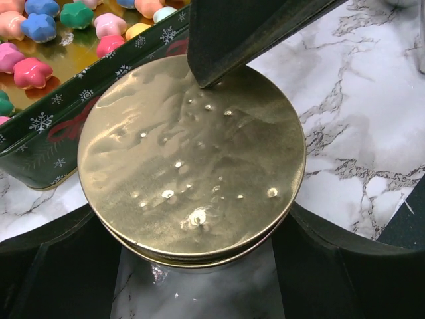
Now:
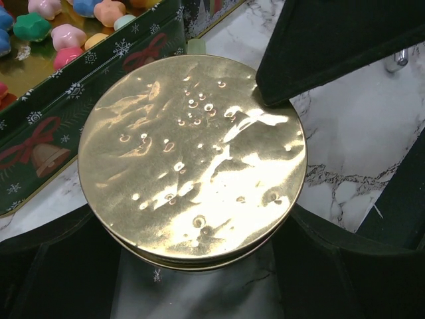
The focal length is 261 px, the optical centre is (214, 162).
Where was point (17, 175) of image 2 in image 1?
[64, 150]
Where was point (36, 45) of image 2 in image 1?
[78, 32]
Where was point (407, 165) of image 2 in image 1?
out of view
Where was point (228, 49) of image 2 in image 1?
hidden
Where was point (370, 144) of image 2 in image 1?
[402, 142]
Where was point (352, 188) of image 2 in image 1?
[383, 183]
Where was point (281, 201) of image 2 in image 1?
moved
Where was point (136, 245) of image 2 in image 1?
moved
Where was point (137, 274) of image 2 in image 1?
hidden
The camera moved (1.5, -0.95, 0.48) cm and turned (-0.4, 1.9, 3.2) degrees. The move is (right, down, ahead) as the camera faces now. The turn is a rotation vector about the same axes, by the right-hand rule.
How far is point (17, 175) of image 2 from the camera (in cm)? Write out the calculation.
Match in image 1: (64, 150)
Lens distortion: small
Corrected for the turn = (64, 150) rotated by (0.4, -1.9, -3.2) degrees = (52, 157)
Disparity in x = 52 - 17 = 35 px
Pixels from centre = 52 - 214 = -162 px
Depth = (focal length * move right - pixels from centre * move ahead) / disparity = (261 * 1.5 - (-162) * 0.48) / 35 = (391.5 - (-77.76)) / 35 = 469.26 / 35 = 13.4 cm
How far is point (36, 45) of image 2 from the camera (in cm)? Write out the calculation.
Match in image 1: (78, 32)
Lens distortion: small
Corrected for the turn = (78, 32) rotated by (0.4, -1.9, -3.2) degrees = (59, 35)
Disparity in x = 59 - 36 = 23 px
Pixels from centre = 59 - 214 = -155 px
Depth = (focal length * move right - pixels from centre * move ahead) / disparity = (261 * 1.5 - (-155) * 0.48) / 23 = (391.5 - (-74.4)) / 23 = 465.9 / 23 = 20.3 cm
